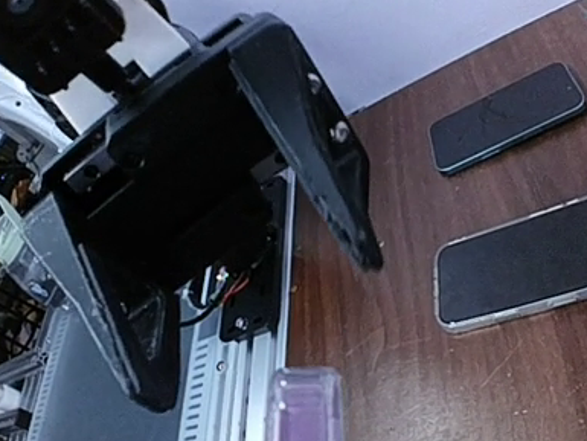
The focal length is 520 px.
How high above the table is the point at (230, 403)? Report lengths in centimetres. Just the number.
0.0
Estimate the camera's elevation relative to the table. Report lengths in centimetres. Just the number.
31.9
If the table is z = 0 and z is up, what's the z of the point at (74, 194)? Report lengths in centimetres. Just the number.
27.2
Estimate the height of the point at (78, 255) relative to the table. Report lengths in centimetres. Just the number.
26.7
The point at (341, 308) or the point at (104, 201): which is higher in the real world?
point at (104, 201)
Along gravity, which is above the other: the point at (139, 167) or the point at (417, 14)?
point at (139, 167)
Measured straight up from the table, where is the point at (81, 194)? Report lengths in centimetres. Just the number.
27.0
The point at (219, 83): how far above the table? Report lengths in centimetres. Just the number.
26.3
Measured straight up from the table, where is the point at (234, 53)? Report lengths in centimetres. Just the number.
26.8
